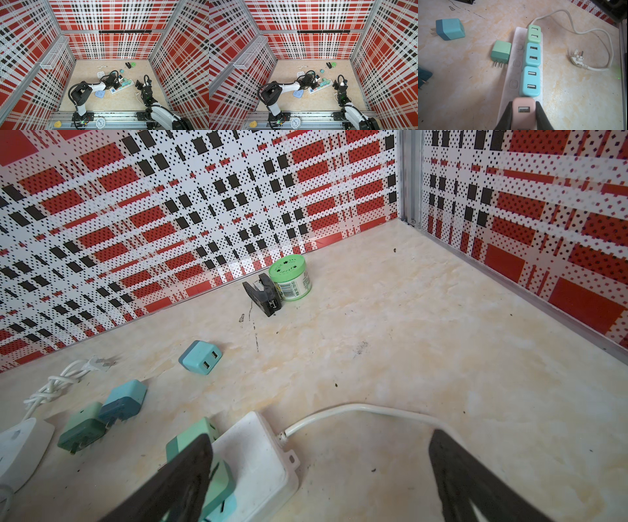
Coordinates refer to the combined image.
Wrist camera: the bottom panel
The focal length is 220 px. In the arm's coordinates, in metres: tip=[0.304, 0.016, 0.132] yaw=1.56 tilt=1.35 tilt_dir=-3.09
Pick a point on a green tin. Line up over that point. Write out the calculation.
Green tin: at (290, 272)
Where the gripper would land: (359, 515)
Offset right in the picture ~ -0.060 m
Offset up in the picture ~ 0.289 m
Picture right, in the arm's axes = (cos(yaw), sin(yaw)) = (cos(1.56), sin(1.56)) = (0.011, 1.000)
Picture up, in the arm's axes = (-sin(yaw), cos(yaw)) = (-1.000, 0.011)
Move = offset right * picture right + offset up * picture up = -0.060 * (0.011, 1.000) + 0.289 * (-1.000, 0.011) = (-0.290, -0.057) m
Goal = tip + move = (0.304, 0.016) + (-0.290, -0.057) = (0.014, -0.041) m
Distance to move = sqrt((-0.290)**2 + (-0.057)**2) = 0.296 m
Lined up before the move (within 0.02 m)? 0.296 >= 0.02, so no
